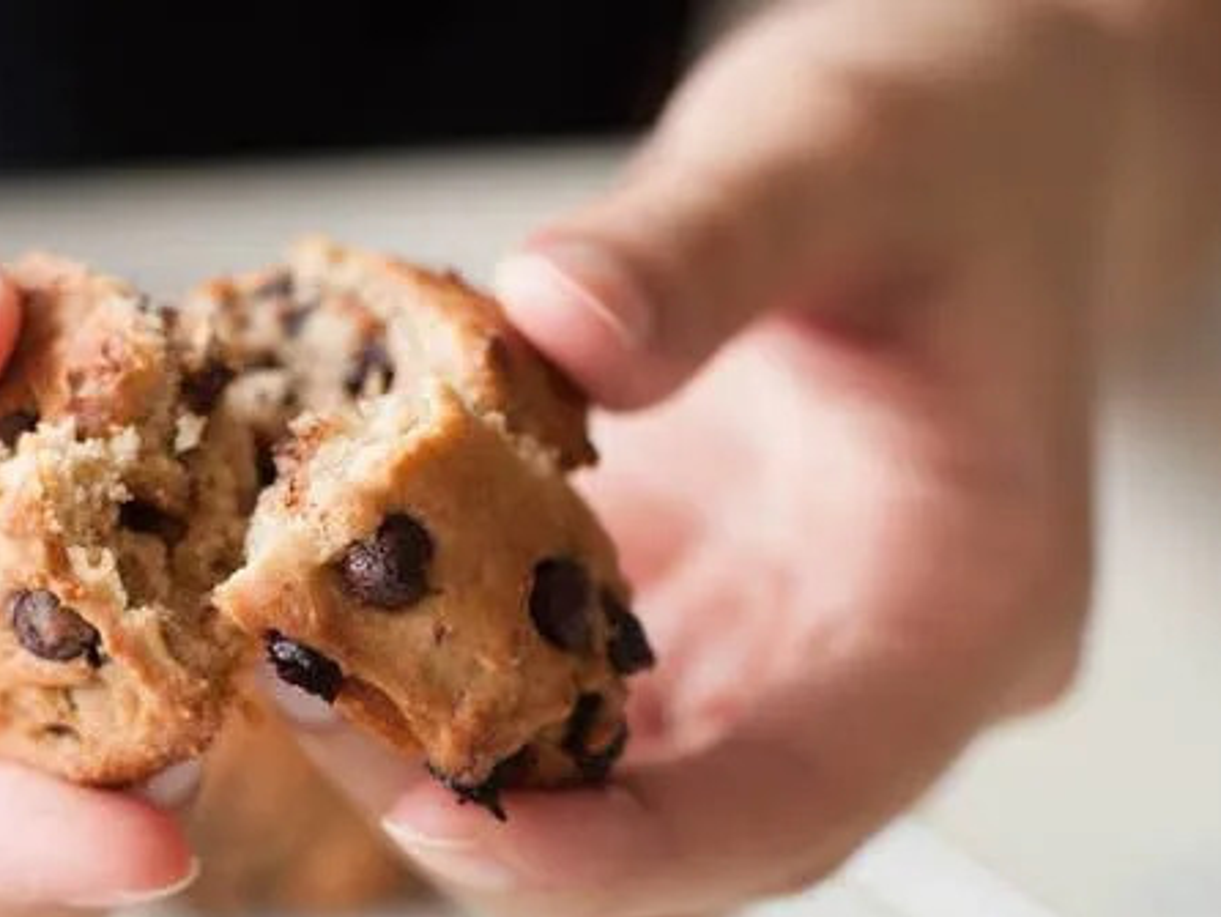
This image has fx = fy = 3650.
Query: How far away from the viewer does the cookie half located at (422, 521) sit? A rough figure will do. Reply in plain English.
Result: In this image, the depth of the cookie half located at (422, 521) is roughly 33cm.
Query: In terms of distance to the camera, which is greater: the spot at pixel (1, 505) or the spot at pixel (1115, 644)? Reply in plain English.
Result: Ranking the spot at pixel (1, 505) and the spot at pixel (1115, 644) by depth, the farther comes out as the spot at pixel (1115, 644).
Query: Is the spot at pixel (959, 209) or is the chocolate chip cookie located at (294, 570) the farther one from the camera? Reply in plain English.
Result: Measured from the camera, the farther of the spot at pixel (959, 209) and the chocolate chip cookie located at (294, 570) is the spot at pixel (959, 209).
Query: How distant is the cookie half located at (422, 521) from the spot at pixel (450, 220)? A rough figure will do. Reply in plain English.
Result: Measured point to point, the spot at pixel (450, 220) and the cookie half located at (422, 521) are 30cm apart.
